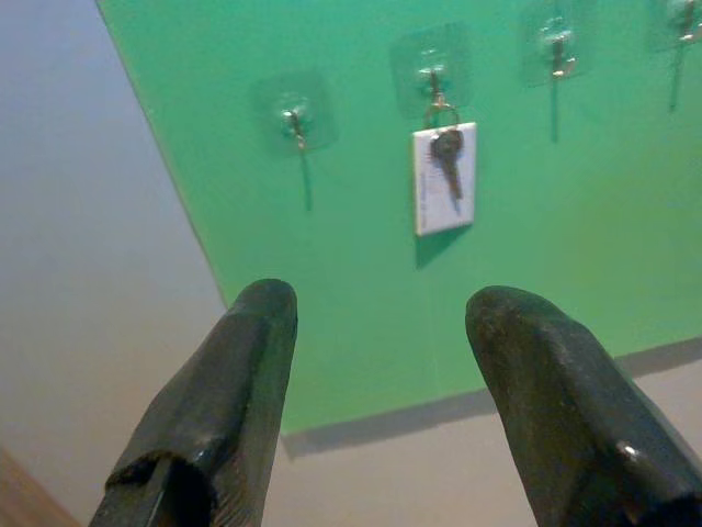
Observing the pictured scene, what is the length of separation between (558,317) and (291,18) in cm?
27.1

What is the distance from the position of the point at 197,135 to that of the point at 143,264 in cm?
12.3

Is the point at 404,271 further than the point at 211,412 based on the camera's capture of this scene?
Yes

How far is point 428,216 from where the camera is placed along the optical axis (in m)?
0.36

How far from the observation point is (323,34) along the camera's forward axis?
0.943ft

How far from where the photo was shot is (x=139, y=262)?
365 mm

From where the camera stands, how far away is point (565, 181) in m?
0.36

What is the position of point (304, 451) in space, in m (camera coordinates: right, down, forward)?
(-0.063, 0.222, 0.537)

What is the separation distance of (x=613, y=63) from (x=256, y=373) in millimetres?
357

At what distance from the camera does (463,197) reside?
355mm

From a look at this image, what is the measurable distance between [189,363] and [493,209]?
334 mm

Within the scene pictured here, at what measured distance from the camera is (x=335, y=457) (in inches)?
21.83

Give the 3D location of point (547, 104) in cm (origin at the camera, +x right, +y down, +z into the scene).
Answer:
(14.0, -11.8, 32.6)

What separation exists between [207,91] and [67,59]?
8.6 cm

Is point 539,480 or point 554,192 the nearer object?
point 539,480

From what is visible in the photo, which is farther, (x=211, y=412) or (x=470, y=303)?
(x=470, y=303)

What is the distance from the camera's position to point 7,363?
0.41 m

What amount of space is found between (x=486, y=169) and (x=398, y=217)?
7.8cm

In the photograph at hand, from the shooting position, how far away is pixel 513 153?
1.128 feet

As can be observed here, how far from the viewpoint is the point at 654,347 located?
1.584 feet

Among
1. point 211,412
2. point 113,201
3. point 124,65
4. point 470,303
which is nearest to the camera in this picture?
point 211,412

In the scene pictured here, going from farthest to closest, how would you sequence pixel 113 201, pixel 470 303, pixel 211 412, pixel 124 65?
1. pixel 113 201
2. pixel 124 65
3. pixel 470 303
4. pixel 211 412

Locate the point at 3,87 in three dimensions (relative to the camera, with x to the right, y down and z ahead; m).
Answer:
(-0.226, -0.115, 0.285)
